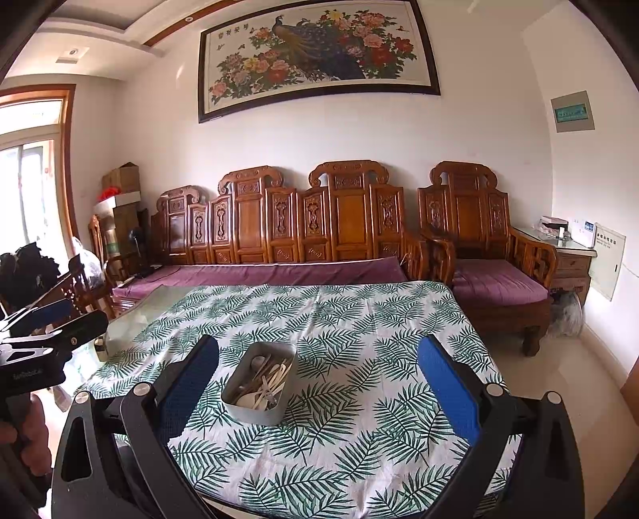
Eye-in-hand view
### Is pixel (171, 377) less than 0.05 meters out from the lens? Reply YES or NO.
NO.

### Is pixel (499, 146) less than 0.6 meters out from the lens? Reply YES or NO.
NO.

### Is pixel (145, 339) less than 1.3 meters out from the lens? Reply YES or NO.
YES.

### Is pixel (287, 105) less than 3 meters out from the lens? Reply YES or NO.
YES.

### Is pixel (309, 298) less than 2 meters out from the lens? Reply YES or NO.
YES.

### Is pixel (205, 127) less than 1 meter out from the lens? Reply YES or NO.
NO.

